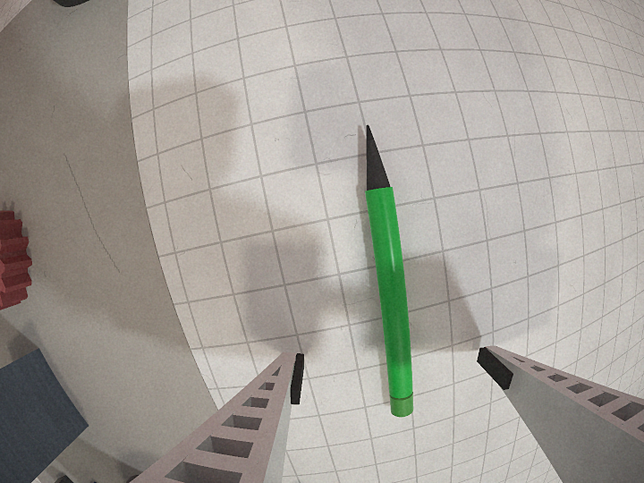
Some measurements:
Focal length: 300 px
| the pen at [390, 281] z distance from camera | 86 mm |
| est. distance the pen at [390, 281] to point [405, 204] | 25 mm |
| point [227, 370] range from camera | 98 mm |
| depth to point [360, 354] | 97 mm |
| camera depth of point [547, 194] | 91 mm |
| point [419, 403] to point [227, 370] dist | 74 mm |
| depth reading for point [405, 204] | 92 mm |
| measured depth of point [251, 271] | 94 mm |
